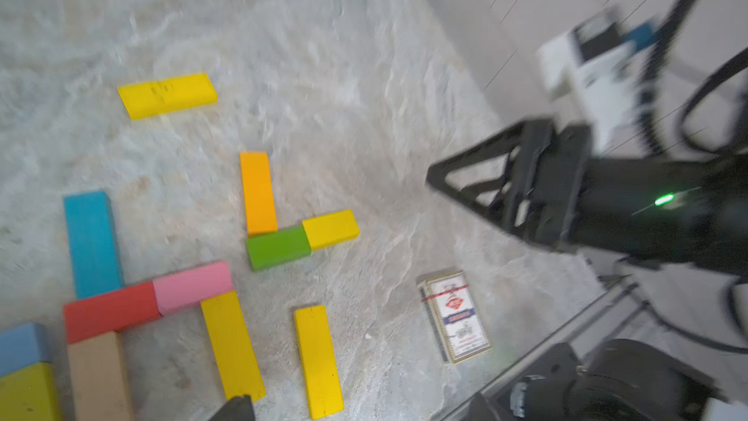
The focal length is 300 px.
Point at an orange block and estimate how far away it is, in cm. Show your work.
Location: (257, 192)
Edges: (252, 152), (263, 233)
Size in pixels = √((263 - 252)² + (233 - 152)²) = 82 px
Actual size ≈ 9.0 cm
Distance = focal length · actual size / size in pixels = 300 · 9.0 / 82 = 32.9 cm
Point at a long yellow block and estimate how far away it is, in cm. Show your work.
Location: (319, 361)
Edges: (302, 365), (335, 359)
Size in pixels = √((335 - 302)² + (365 - 359)²) = 34 px
Actual size ≈ 3.1 cm
Distance = focal length · actual size / size in pixels = 300 · 3.1 / 34 = 27.4 cm
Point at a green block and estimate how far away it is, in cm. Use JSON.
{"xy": [278, 248], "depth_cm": 30.9}
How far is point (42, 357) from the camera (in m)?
0.22
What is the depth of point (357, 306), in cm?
33.1
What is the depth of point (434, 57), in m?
0.55
